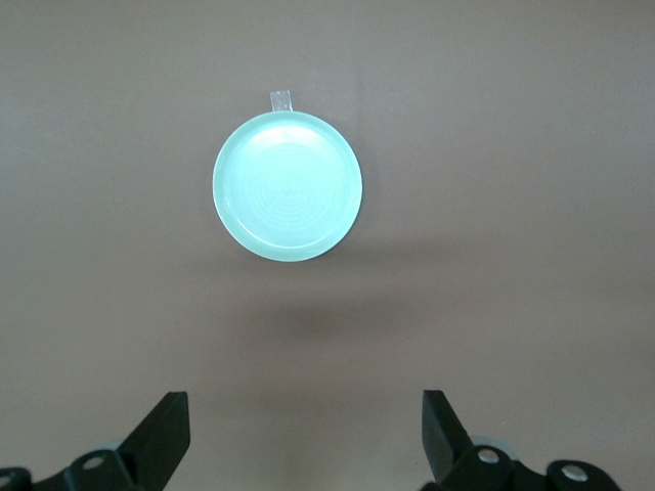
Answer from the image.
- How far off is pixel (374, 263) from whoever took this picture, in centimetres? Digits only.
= 52.1
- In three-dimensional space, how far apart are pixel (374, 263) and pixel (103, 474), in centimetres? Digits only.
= 43.9
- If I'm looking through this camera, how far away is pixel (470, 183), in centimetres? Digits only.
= 49.9
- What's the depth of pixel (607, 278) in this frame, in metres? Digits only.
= 0.519
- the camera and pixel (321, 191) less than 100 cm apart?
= Yes
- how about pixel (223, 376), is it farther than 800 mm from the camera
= No
